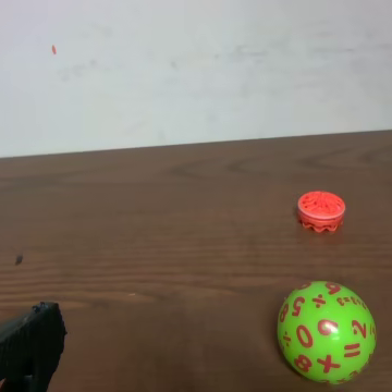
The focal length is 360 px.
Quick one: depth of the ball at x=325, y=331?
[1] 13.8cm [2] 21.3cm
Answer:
[2] 21.3cm
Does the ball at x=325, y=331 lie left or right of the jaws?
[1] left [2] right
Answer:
[2] right
